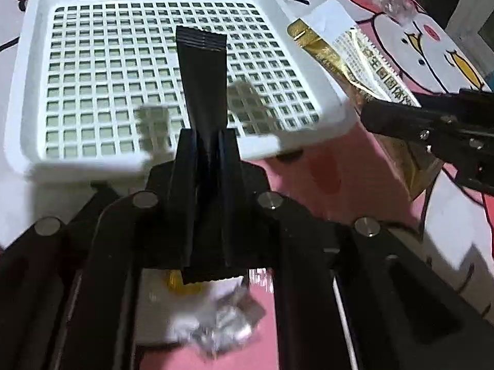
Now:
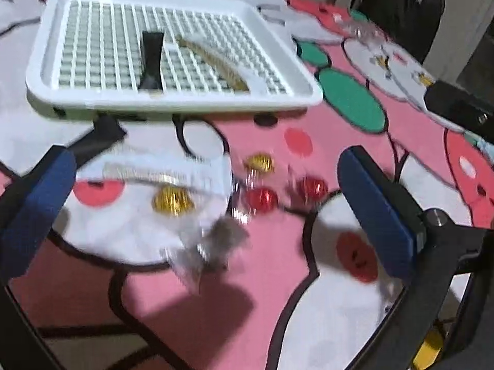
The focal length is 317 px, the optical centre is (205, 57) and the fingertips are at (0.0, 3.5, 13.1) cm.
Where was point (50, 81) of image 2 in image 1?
[35, 141]
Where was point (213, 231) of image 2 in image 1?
[227, 321]
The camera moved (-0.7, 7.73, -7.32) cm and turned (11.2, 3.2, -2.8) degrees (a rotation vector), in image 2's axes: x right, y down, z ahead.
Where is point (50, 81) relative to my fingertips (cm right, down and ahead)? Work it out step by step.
Match in image 1: (35, 141)
Lens distortion: noticeable, but triangulation still works here
Without the rotation = (35, 141) rotated by (-11.2, -3.2, 2.8) degrees = (-8, 206)
Disparity in y = 206 - 81 = 125 px
Pixels from centre = 206 - 57 = 149 px
Depth = (focal length × move down - pixels from centre × move ahead) / disparity = (317 × 7.73 - 149 × (-7.32)) / 125 = (2450.41 - (-1090.68)) / 125 = 3541.09 / 125 = 28.3 cm
Right of the camera ≈ -15.1 cm
Down from the camera ≈ 2.4 cm
From the fingertips = (right, down, depth) - fingertips = (-15.1, 2.4, 28.3) - (0.0, 3.5, 13.1) = (-15.1, -1.1, 15.2) cm
Would the fingertips close on that exact spot? no
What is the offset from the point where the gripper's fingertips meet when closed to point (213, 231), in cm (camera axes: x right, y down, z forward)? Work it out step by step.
Match in image 1: (227, 321)
Lens distortion: too large to triangulate
Depth ≈ 19.1 cm
Right of the camera ≈ 0.5 cm
Down from the camera ≈ 11.8 cm
From the fingertips = (right, down, depth) - fingertips = (0.5, 11.8, 19.1) - (0.0, 3.5, 13.1) = (0.5, 8.3, 6.0) cm
Would the fingertips close on that exact spot? no
